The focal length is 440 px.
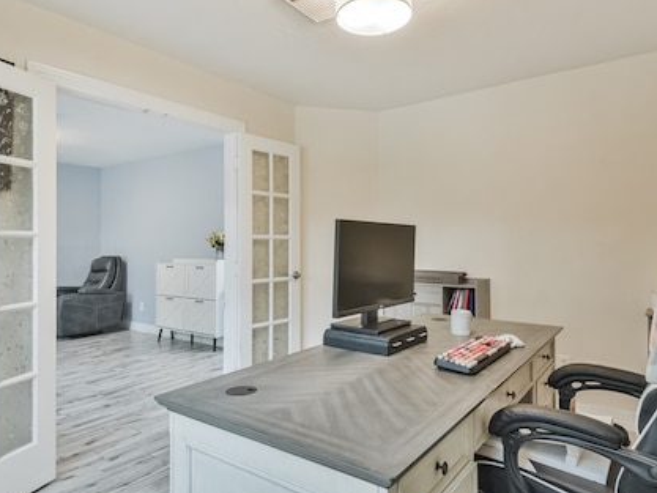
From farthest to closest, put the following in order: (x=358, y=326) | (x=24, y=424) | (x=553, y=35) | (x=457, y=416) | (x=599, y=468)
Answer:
(x=553, y=35), (x=24, y=424), (x=358, y=326), (x=599, y=468), (x=457, y=416)

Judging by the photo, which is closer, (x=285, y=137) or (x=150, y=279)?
(x=285, y=137)

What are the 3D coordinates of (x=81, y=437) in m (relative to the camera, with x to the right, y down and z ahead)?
(-1.56, 1.21, 2.85)

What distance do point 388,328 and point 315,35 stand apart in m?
1.84

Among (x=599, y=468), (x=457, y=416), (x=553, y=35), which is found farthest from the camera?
(x=553, y=35)

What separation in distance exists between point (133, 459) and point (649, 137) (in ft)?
12.5

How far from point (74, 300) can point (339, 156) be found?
13.0 feet

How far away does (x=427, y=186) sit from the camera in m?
3.90

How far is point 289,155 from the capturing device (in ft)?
12.5

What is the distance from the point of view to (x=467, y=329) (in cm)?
206

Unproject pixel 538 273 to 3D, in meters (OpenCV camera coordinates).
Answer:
(1.59, 0.20, 3.28)

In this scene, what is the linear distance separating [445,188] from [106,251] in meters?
5.51

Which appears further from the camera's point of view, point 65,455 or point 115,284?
point 115,284

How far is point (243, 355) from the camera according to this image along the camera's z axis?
3.39 metres

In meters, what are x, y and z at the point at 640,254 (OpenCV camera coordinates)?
(2.09, 0.05, 2.87)

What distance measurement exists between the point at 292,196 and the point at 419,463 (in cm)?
306

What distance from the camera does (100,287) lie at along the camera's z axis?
249 inches

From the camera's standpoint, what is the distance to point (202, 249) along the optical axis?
5.87 meters

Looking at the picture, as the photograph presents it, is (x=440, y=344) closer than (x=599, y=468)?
No

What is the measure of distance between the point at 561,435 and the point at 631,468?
165 millimetres

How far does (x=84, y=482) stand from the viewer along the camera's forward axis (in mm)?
2311

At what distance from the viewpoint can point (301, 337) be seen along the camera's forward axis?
3.93m

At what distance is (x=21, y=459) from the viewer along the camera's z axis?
216 cm
